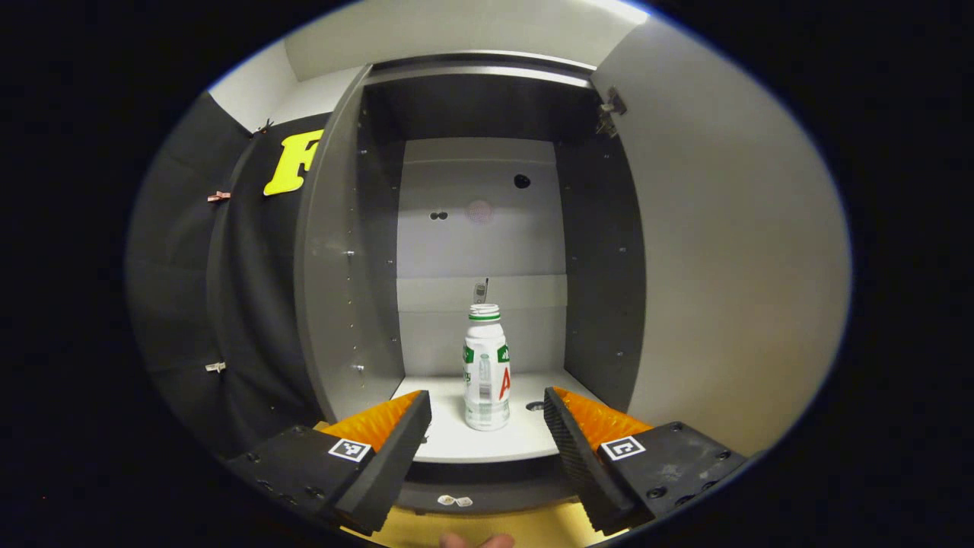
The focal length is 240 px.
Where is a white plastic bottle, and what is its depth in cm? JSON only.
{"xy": [486, 367], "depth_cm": 28.1}
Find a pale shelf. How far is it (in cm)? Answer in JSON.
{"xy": [488, 441], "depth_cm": 25.7}
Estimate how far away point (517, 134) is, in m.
0.490
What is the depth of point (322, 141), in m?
0.183
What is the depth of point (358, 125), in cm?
24.4
